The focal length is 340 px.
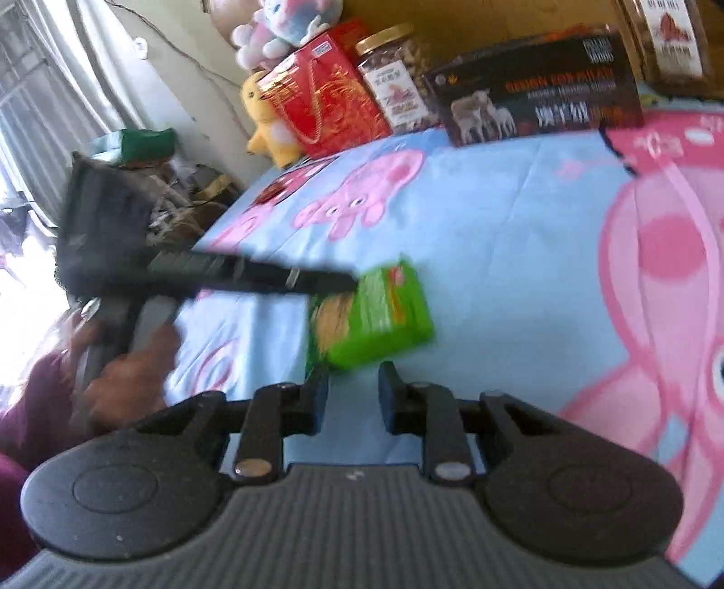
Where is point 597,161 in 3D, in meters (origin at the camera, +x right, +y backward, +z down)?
(0.170, -0.180, -0.091)

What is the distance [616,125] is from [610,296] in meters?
0.186

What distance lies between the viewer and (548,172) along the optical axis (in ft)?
0.661

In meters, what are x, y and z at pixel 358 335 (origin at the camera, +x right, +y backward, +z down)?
(0.001, -0.157, 0.020)

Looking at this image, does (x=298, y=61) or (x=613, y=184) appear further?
(x=298, y=61)

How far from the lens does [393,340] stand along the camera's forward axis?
0.159 meters

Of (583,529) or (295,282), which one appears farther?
(295,282)

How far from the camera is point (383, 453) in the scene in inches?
5.38

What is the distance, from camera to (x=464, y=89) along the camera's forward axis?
257 mm

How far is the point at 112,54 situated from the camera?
0.611 metres

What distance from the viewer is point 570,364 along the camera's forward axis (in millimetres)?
115

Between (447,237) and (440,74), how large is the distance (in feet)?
0.565

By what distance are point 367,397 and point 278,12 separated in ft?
1.827

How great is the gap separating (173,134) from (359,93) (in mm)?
691

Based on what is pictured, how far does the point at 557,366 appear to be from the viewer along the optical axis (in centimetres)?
11.8

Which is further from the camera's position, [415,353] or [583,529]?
[415,353]

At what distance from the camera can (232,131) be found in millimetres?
812
